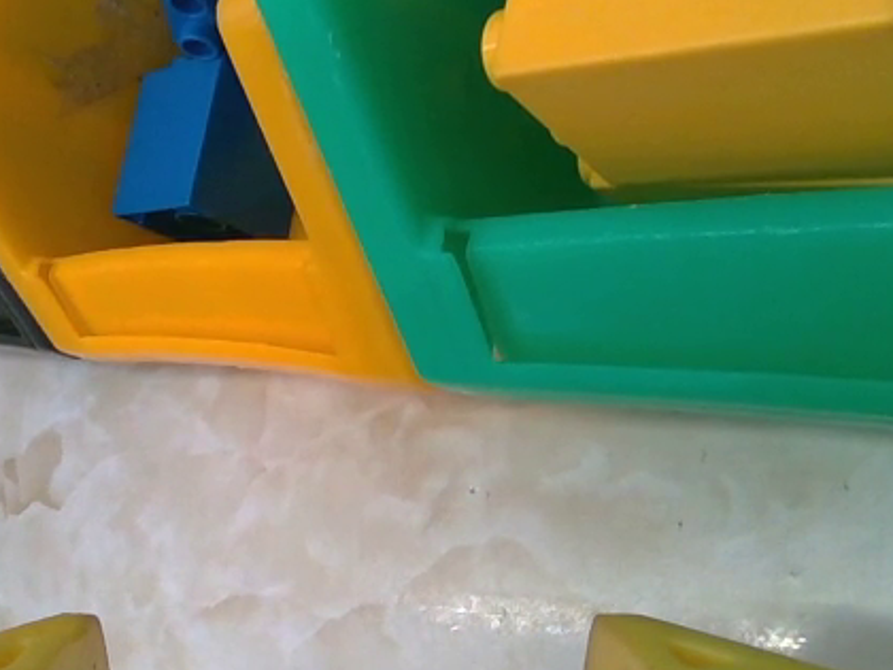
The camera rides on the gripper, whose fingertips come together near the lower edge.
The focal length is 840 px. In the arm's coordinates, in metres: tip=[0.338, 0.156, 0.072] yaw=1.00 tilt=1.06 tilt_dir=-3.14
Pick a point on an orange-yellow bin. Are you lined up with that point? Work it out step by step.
Orange-yellow bin: pixel (52, 35)
Where the gripper would land if it went straight down: (610, 659)
Gap right in the image ≈ -0.094 m
Gap up in the image ≈ 0.142 m
Image right, in the arm's axes = (cos(yaw), sin(yaw)) = (cos(1.00), sin(1.00)) = (0.540, 0.841)
Image up, in the arm's axes = (-sin(yaw), cos(yaw)) = (-0.841, 0.540)
Move = gap right × image right + gap up × image up = -0.094 × (0.540, 0.841) + 0.142 × (-0.841, 0.540) = (-0.170, -0.002) m
Target = tip + move = (0.338, 0.156) + (-0.170, -0.002) = (0.168, 0.154) m
Distance to move = √((-0.170)² + (-0.002)²) = 0.170 m
Lined up (within 0.02 m)? 0.170 ≥ 0.02, so no
